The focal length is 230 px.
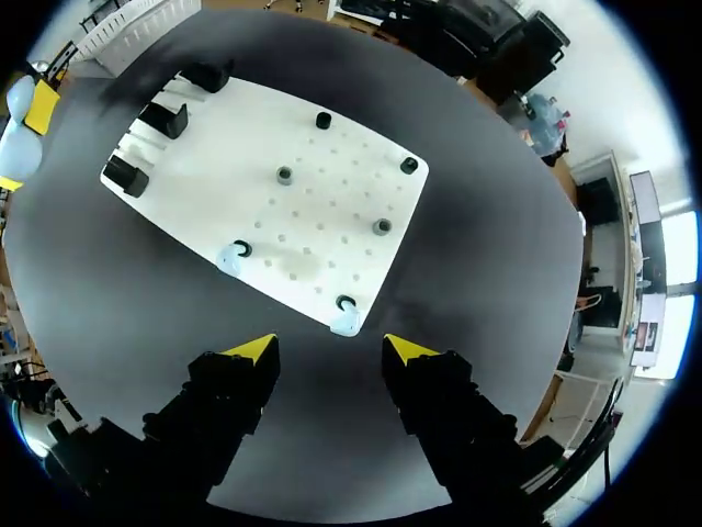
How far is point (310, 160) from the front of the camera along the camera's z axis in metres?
0.171

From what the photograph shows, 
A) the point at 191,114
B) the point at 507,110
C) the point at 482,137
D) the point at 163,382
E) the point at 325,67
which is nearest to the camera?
the point at 163,382

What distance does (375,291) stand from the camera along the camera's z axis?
170 mm

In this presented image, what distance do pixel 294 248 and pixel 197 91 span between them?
0.197m

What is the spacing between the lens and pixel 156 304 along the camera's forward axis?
144 millimetres

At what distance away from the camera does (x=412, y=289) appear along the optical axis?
0.591ft

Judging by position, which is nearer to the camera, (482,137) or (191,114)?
(191,114)

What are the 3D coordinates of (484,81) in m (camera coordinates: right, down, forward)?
(1.173, -1.396, 1.179)

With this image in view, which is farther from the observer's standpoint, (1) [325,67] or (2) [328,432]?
(1) [325,67]

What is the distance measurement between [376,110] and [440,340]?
22.3cm

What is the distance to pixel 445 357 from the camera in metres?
0.082

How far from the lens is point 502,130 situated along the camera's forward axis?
0.749ft

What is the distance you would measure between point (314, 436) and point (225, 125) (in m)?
0.280

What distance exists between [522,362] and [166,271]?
39.3 cm

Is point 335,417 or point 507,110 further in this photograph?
point 507,110

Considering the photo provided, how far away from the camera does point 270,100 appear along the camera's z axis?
0.171 m

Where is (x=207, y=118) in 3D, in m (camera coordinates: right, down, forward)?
(-0.118, -0.125, 0.160)

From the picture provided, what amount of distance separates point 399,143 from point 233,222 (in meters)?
0.160

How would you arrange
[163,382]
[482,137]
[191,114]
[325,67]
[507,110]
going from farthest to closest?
[507,110]
[482,137]
[325,67]
[191,114]
[163,382]

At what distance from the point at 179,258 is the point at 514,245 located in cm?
33.0

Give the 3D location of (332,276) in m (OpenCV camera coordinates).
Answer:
(-0.004, 0.015, 0.166)

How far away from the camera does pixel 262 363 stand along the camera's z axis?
8.7cm

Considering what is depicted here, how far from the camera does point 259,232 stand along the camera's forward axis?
160 mm
